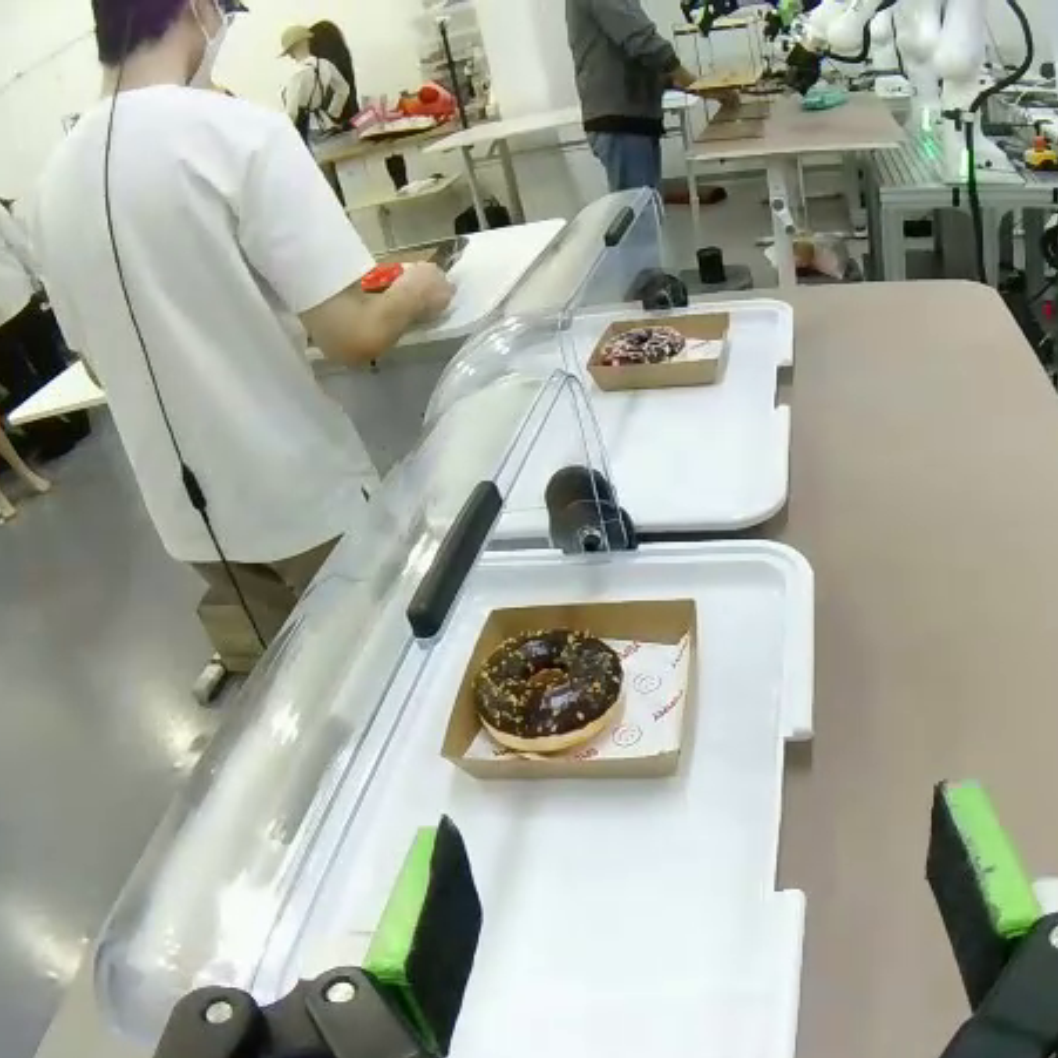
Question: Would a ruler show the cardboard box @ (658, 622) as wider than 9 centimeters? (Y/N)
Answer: Y.

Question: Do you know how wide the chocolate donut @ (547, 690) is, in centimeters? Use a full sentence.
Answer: To fit around the chocolate donut @ (547, 690), the fingers should spread 8.9 centimeters.

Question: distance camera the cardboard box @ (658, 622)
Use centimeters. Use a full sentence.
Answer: In camera coordinates, the cardboard box @ (658, 622) has a depth of 56.3 centimeters.

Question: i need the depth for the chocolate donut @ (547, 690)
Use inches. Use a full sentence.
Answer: Relative to the camera, the chocolate donut @ (547, 690) sits at a depth of 19.9 inches.

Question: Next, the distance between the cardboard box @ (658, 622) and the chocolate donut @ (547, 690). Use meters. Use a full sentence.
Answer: The distance of the cardboard box @ (658, 622) from the chocolate donut @ (547, 690) is about 0.097 meters.

